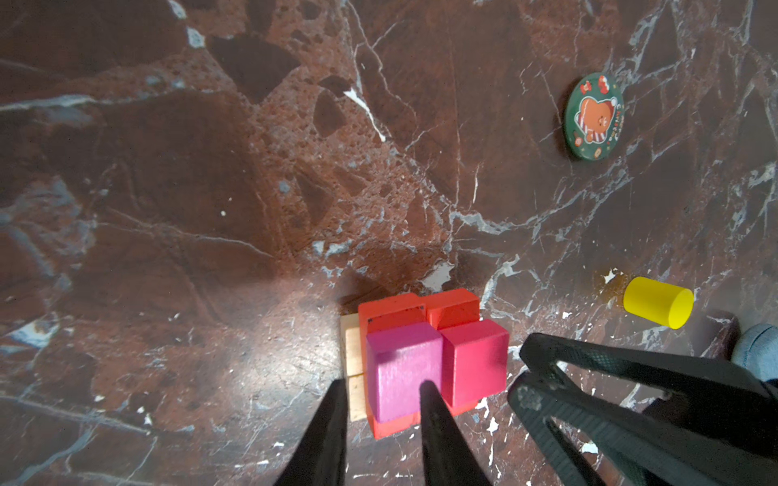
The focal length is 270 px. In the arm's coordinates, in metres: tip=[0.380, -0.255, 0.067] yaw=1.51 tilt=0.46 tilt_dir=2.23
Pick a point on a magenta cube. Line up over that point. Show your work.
Magenta cube: pixel (404, 369)
Spot straight below the gripper: (371, 374)
Error right in the picture ≈ 0.013 m
Error up in the picture ≈ 0.001 m
Picture right, in the arm's axes = (cos(yaw), sin(yaw)) = (cos(1.51), sin(1.51)) = (0.061, 0.998)
Picture up, in the arm's axes = (-sin(yaw), cos(yaw)) = (-0.998, 0.061)
Move = error right × picture right + error up × picture up = 0.013 × (0.061, 0.998) + 0.001 × (-0.998, 0.061) = (0.000, 0.013) m
Target = tip + move = (0.380, -0.255) + (0.000, 0.013) = (0.380, -0.242) m
Distance to move = √(0.000² + 0.013²) = 0.013 m
Lined up to begin with (within 0.02 m)? 0.013 < 0.02, so yes
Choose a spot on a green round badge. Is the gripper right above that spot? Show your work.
Green round badge: pixel (594, 116)
Spot straight below the gripper: (371, 374)
Error right in the picture ≈ 0.157 m
Error up in the picture ≈ 0.110 m
Picture right, in the arm's axes = (cos(yaw), sin(yaw)) = (cos(1.51), sin(1.51)) = (0.061, 0.998)
Picture up, in the arm's axes = (-sin(yaw), cos(yaw)) = (-0.998, 0.061)
Move = error right × picture right + error up × picture up = 0.157 × (0.061, 0.998) + 0.110 × (-0.998, 0.061) = (-0.100, 0.163) m
Target = tip + move = (0.380, -0.255) + (-0.100, 0.163) = (0.280, -0.092) m
Distance to move = √((-0.100)² + 0.163²) = 0.191 m
Lined up (within 0.02 m)? 0.191 ≥ 0.02, so no
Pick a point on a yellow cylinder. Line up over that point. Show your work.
Yellow cylinder: pixel (659, 302)
Spot straight below the gripper: (371, 374)
Error right in the picture ≈ 0.235 m
Error up in the picture ≈ -0.012 m, ignoring height (the point only appears above the landing spot because of the viewpoint)
Picture right, in the arm's axes = (cos(yaw), sin(yaw)) = (cos(1.51), sin(1.51)) = (0.061, 0.998)
Picture up, in the arm's axes = (-sin(yaw), cos(yaw)) = (-0.998, 0.061)
Move = error right × picture right + error up × picture up = 0.235 × (0.061, 0.998) + (-0.012) × (-0.998, 0.061) = (0.026, 0.234) m
Target = tip + move = (0.380, -0.255) + (0.026, 0.234) = (0.406, -0.021) m
Distance to move = √(0.026² + 0.234²) = 0.235 m
Lined up to begin with (within 0.02 m)? 0.235 ≥ 0.02, so no
